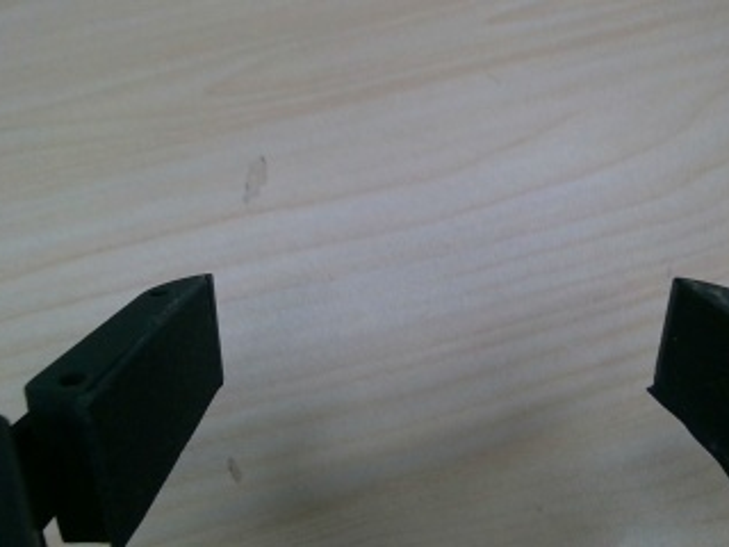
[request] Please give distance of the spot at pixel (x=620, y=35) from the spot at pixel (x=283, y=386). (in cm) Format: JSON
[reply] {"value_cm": 16.3}
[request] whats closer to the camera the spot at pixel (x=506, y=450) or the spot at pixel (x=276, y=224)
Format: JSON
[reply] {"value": "spot at pixel (x=506, y=450)"}
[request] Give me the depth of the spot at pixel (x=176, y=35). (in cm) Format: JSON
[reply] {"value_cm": 17.9}
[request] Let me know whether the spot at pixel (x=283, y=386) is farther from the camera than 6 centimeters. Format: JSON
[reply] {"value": true}
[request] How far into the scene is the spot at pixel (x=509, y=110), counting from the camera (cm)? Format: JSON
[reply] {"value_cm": 15.6}
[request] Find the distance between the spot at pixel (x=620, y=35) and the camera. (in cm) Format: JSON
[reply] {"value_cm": 16.8}
